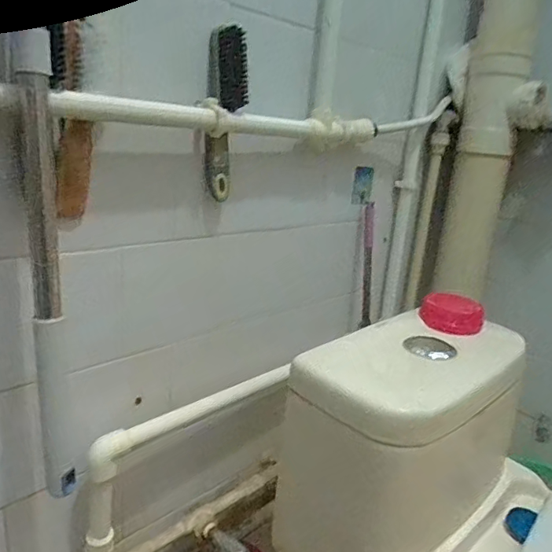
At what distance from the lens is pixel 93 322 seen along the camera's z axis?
1.964ft

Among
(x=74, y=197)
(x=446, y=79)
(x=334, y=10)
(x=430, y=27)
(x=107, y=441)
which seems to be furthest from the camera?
(x=446, y=79)

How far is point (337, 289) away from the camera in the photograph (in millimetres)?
944

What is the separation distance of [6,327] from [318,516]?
0.42 meters

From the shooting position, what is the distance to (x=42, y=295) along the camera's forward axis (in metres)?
0.46

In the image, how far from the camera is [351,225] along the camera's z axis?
0.91 m

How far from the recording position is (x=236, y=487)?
2.694 ft

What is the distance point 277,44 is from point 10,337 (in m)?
0.57

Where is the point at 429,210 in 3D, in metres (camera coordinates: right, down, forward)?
(0.342, -0.146, 1.060)

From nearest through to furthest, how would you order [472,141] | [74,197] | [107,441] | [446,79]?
1. [74,197]
2. [107,441]
3. [446,79]
4. [472,141]

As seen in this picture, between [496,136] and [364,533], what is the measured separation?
34.18 inches

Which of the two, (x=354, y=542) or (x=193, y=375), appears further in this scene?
(x=193, y=375)

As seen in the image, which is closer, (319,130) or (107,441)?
(107,441)

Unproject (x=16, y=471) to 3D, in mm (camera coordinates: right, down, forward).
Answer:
(-310, 234, 570)

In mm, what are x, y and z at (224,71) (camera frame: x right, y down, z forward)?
(-65, -257, 601)

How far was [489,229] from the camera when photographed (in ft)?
3.80

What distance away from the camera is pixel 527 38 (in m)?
0.94

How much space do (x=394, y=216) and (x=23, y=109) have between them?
0.77 m

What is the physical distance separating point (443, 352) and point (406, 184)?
1.604 feet

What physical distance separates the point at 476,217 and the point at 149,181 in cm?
87.8

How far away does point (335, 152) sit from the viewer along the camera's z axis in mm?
813

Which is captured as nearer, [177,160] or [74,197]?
[74,197]

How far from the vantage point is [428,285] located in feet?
3.69
